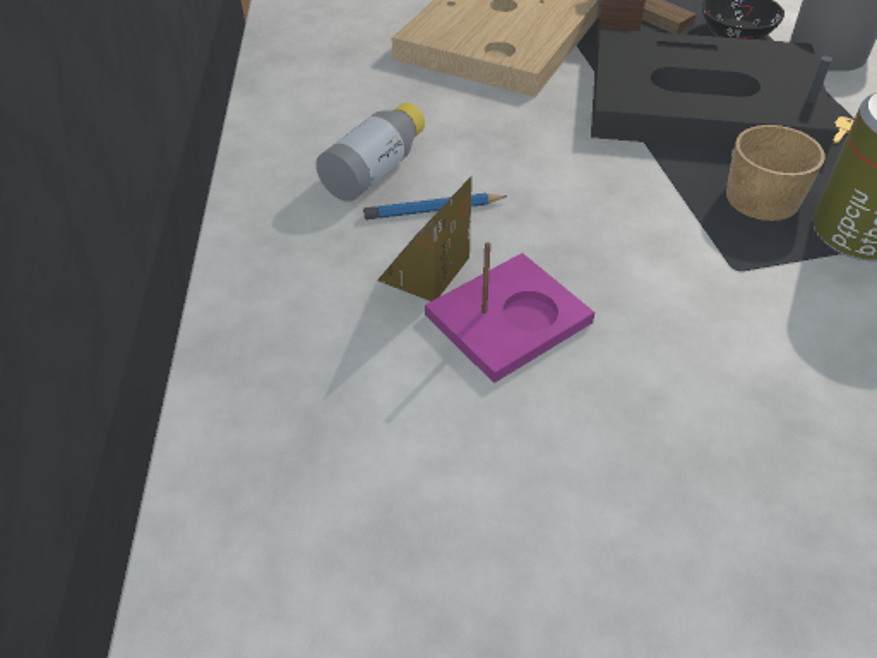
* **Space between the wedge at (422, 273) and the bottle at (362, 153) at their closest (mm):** 60
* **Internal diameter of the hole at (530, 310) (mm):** 40
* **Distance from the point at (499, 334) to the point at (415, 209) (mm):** 156
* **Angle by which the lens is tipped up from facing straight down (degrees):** 42
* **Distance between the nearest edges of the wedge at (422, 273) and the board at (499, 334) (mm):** 6
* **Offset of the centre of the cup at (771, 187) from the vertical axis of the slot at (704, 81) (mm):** 137
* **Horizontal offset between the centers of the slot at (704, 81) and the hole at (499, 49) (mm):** 198
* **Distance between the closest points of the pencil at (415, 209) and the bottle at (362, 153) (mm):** 12
